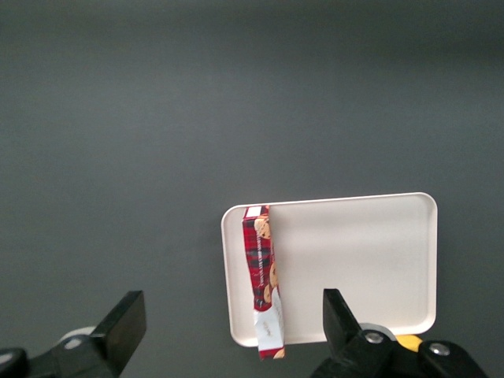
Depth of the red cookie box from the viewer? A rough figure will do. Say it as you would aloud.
Four hundred sixty-three millimetres.
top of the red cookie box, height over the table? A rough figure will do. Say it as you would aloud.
Sixty-nine millimetres.
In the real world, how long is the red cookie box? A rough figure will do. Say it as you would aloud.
Two hundred fifty-two millimetres.
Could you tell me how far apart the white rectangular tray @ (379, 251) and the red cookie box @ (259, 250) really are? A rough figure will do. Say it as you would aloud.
Two hundred twenty-six millimetres.
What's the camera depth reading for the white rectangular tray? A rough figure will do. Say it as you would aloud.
Five hundred thirty-six millimetres.
